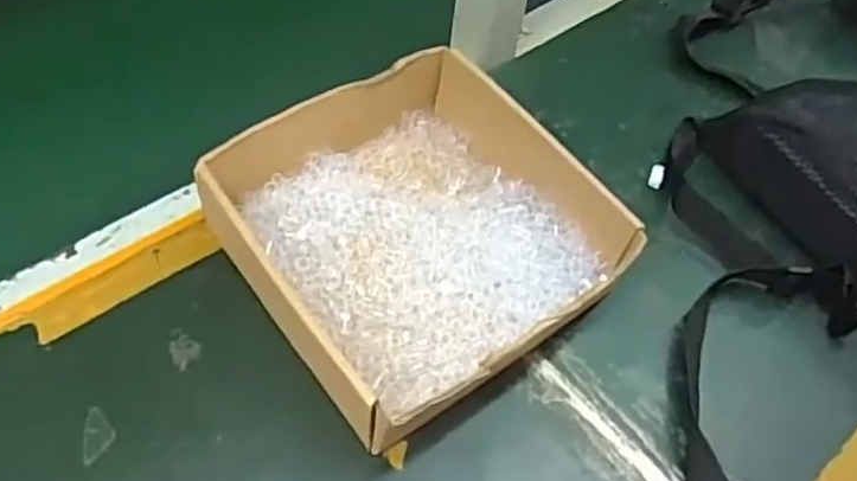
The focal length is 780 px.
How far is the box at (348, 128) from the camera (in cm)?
49.8
